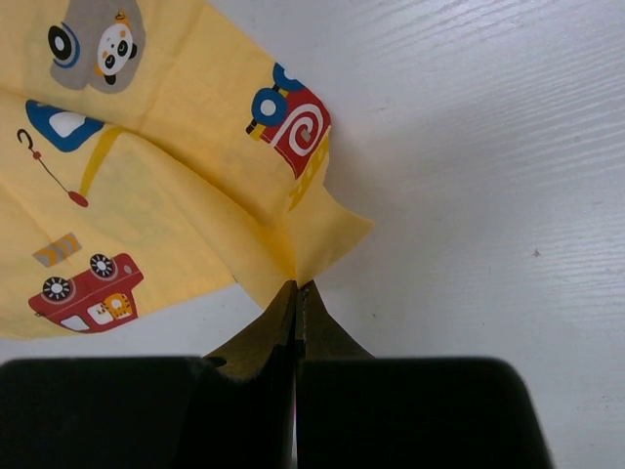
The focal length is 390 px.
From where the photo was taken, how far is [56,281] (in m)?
0.287

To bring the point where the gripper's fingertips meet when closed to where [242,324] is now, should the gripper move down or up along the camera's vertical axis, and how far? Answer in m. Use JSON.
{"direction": "down", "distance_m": 0.037}

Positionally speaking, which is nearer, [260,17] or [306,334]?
[306,334]

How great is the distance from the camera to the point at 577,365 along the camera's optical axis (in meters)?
0.186

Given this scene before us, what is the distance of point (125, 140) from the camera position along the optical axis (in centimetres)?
21.1

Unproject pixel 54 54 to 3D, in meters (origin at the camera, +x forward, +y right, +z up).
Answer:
(0.213, -0.145, 0.102)

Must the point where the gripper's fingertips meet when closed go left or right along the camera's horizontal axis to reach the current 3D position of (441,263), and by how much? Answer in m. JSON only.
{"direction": "right", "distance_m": 0.068}

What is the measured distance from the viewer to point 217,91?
0.191m

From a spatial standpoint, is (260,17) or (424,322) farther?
(424,322)

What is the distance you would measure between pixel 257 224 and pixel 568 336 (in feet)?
0.540

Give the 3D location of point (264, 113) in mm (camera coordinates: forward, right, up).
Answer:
(187, -24, 60)

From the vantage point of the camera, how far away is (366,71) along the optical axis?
168mm

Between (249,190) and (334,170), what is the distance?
0.159 ft

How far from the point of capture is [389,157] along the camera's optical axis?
178mm

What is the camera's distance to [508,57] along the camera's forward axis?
5.87 inches

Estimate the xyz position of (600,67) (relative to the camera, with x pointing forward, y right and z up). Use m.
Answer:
(0.141, 0.106, 0.063)

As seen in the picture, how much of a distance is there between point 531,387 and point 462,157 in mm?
126

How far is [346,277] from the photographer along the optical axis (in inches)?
8.25

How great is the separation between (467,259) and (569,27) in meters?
0.100

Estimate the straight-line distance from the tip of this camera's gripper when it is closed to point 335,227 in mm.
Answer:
36

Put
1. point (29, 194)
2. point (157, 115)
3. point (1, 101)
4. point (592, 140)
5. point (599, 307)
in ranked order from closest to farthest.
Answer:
point (592, 140)
point (599, 307)
point (157, 115)
point (1, 101)
point (29, 194)

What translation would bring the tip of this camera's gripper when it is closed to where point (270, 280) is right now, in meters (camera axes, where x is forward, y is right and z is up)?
(0.060, -0.018, -0.004)

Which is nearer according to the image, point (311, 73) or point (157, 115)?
point (311, 73)

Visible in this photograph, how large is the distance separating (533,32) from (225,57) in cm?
13.2

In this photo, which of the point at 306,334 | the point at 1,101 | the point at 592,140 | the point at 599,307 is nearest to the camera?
the point at 306,334

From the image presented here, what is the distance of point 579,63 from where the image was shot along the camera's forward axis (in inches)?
5.62

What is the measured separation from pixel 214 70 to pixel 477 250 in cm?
15.3
